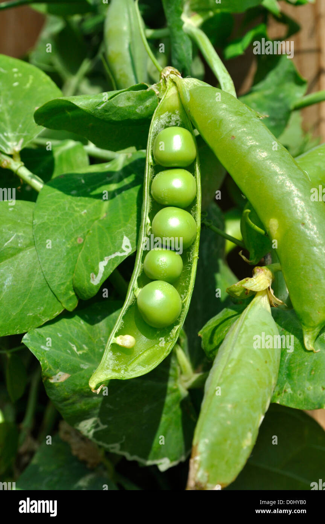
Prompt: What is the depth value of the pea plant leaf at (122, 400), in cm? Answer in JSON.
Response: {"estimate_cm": 17.9}

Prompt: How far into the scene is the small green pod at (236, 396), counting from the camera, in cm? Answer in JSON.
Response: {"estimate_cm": 13.7}

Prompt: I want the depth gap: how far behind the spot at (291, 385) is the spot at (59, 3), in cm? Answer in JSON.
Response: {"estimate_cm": 8.8}

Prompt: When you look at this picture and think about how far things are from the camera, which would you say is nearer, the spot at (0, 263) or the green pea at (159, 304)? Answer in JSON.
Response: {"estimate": "green pea at (159, 304)"}

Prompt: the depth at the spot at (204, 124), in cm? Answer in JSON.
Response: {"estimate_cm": 15.9}

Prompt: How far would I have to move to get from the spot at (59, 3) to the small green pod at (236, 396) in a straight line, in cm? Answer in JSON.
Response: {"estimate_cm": 17.0}

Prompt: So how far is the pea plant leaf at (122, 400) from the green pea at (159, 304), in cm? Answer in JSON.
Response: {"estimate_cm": 4.2}

